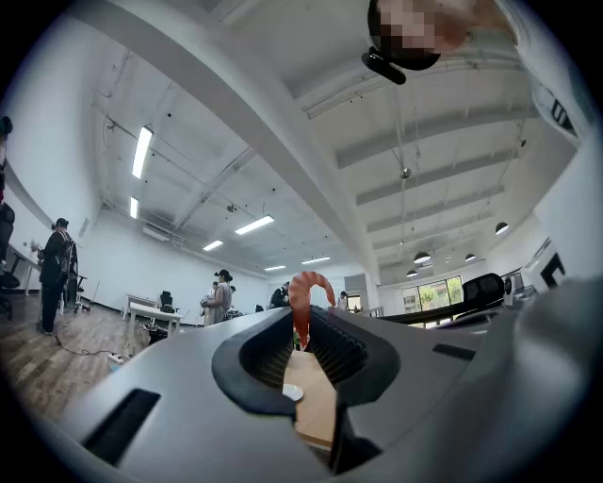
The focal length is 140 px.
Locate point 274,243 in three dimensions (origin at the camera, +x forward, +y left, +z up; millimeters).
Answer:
(6012, 1129, -200)

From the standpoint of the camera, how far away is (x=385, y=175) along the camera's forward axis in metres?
2.993

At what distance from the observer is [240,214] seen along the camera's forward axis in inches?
165.21

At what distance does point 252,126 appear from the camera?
0.811 m

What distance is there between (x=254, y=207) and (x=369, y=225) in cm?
395.3

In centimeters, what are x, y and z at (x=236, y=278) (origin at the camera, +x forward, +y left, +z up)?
(610.4, 294.6, -182.2)

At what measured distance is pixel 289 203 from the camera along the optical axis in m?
3.849

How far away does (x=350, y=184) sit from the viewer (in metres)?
3.312

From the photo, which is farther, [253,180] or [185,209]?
[185,209]

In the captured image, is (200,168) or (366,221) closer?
(200,168)

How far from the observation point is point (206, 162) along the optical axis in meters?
2.330

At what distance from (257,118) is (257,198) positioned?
9.815 ft

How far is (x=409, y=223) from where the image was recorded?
439.1 centimetres

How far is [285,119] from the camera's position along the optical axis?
1116 millimetres

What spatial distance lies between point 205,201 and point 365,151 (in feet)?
12.762

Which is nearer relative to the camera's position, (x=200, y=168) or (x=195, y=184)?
(x=200, y=168)

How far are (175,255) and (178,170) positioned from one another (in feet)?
12.166

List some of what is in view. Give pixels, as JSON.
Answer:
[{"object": "curved shrimp", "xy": [300, 300]}]
